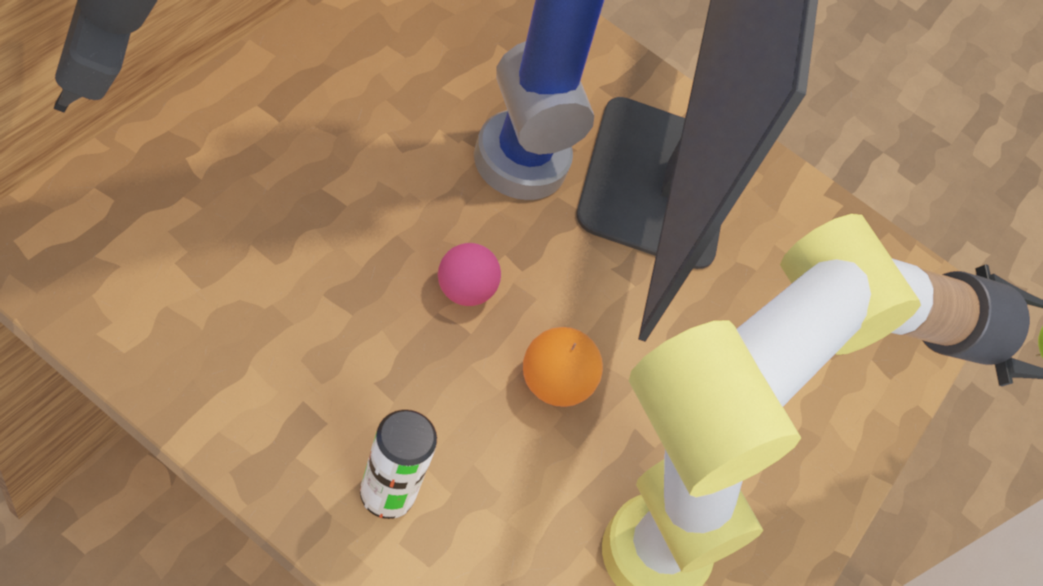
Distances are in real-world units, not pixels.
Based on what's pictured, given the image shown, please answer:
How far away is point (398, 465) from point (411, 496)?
0.08 m

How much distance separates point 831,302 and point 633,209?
501 millimetres

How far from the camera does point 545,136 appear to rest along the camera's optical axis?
48.38 inches

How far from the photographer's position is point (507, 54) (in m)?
1.23

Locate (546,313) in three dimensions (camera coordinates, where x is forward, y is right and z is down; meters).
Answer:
(1.239, 0.027, 0.023)

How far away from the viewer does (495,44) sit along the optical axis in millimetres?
1436

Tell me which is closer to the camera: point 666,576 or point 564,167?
point 666,576

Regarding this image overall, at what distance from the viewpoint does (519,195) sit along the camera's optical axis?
1303 mm

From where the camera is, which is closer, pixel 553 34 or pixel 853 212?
pixel 553 34

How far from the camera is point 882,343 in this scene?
4.343ft

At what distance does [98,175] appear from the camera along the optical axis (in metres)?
1.20

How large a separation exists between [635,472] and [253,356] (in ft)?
1.32

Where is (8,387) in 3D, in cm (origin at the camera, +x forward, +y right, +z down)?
(141.8, -63.7, 11.7)

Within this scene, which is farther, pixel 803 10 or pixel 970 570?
pixel 970 570

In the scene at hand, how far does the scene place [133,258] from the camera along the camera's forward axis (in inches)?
45.64

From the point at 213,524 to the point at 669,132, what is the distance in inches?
36.61

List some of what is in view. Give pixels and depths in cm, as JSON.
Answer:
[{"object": "monitor", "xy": [713, 147], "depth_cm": 106.2}]

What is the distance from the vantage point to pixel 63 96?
3.204 ft
